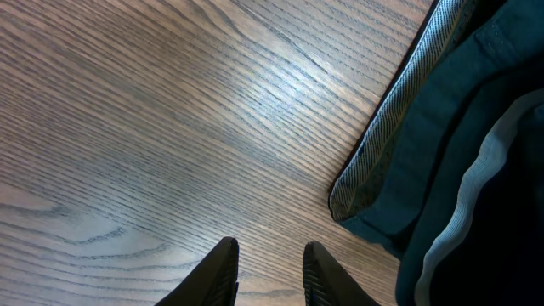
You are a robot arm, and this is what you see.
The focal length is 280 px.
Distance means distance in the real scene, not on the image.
The distance of the point at (205, 263) from the point at (88, 44) is about 15.1 cm.
Measured in 3D, the distance from the point at (381, 30) to the point at (416, 75) is 4.3 cm.
Relative to the camera, the point at (416, 75) sits at a depth of 20.0 cm.
Measured from the camera, the point at (132, 161) is 17.6 cm away.
Relative to the camera, the point at (88, 44) sits at a depth of 15.5 cm.
Measured in 3D, the distance from the point at (132, 161) to the point at (165, 33) is 8.1 cm.
